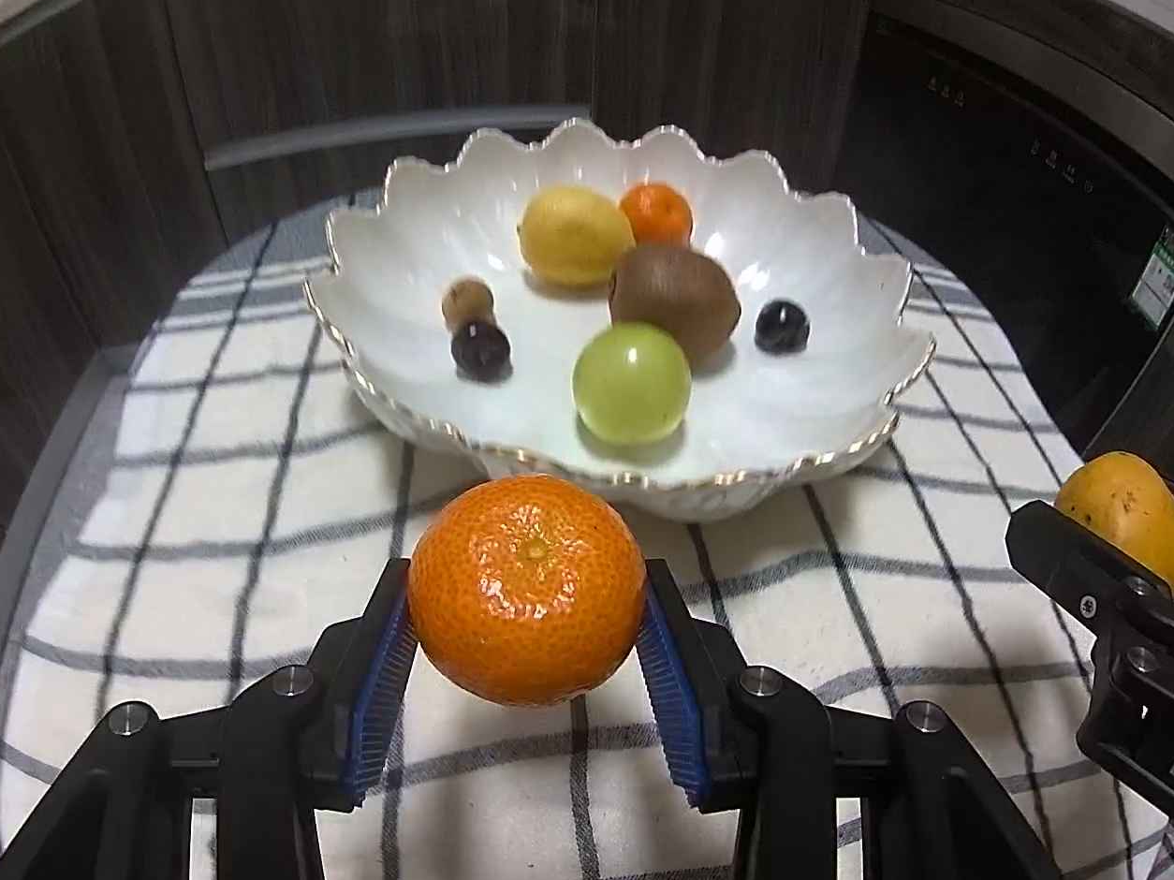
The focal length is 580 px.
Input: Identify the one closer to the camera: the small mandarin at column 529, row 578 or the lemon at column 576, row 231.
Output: Pretty sure it's the small mandarin.
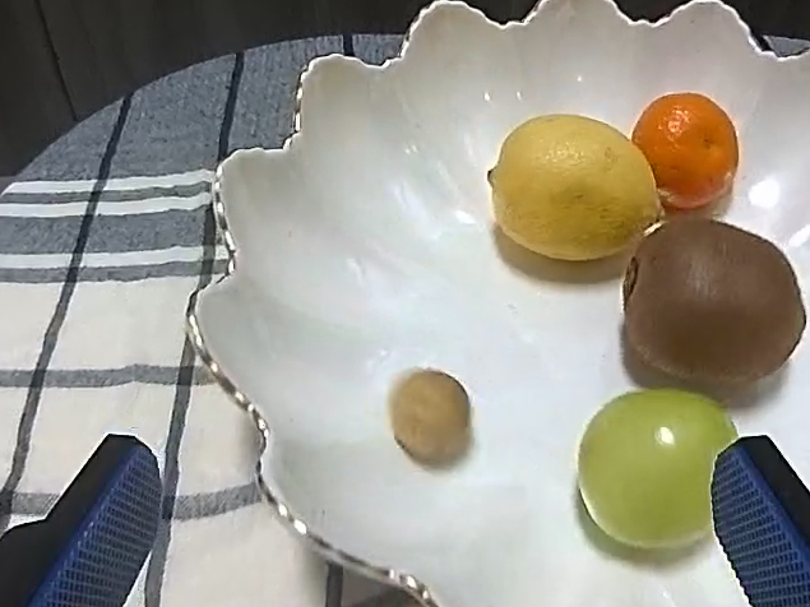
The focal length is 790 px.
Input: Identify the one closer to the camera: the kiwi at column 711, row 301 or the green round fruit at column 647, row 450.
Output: Pretty sure it's the green round fruit.
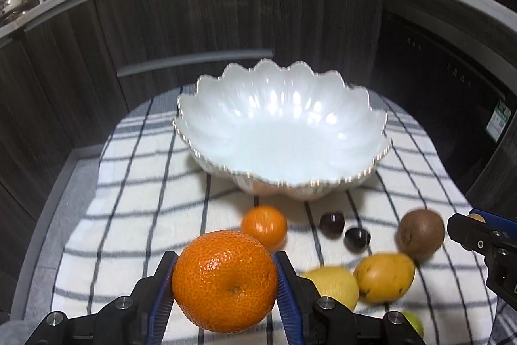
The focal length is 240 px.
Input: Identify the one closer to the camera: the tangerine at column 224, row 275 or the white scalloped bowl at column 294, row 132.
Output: Pretty sure it's the tangerine.
